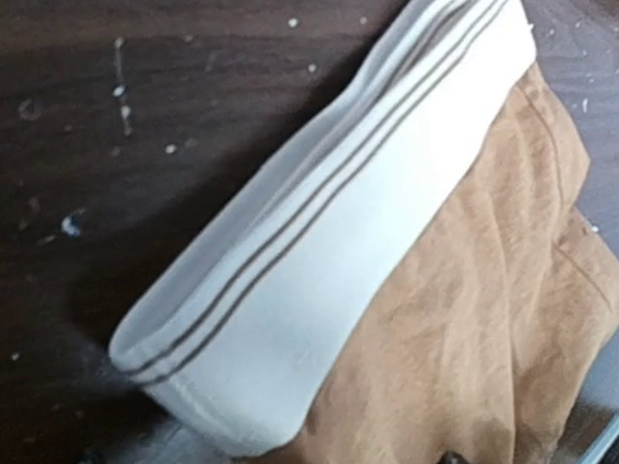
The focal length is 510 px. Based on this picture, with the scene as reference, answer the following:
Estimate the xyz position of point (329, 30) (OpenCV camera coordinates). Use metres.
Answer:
(0.005, -0.048, 0.115)

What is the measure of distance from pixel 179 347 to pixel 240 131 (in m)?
0.05

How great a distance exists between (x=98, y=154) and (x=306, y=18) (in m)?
0.06

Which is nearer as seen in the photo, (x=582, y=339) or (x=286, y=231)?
(x=286, y=231)

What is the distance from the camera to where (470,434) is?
157 mm

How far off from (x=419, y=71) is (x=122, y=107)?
7.2cm

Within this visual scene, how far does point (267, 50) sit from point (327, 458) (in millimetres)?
95

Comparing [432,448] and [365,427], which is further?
[432,448]

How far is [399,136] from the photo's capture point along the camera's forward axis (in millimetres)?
116

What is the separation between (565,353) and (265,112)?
166 mm

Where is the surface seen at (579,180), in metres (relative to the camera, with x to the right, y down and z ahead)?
(0.114, -0.021, 0.194)

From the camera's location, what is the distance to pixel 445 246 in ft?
0.46

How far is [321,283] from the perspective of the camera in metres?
0.10

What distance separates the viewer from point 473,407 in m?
0.16

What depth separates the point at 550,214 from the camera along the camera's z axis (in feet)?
0.58

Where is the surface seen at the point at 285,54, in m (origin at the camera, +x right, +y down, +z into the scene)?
(-0.005, -0.039, 0.108)

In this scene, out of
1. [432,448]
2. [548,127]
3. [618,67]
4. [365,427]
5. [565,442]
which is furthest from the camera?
[565,442]

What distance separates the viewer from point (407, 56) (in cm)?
12.3

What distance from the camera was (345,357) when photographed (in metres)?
0.12

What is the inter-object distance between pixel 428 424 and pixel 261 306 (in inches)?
3.21

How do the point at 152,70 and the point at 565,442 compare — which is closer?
the point at 152,70

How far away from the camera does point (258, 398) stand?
0.09m

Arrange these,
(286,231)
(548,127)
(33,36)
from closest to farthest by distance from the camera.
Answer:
(33,36) → (286,231) → (548,127)
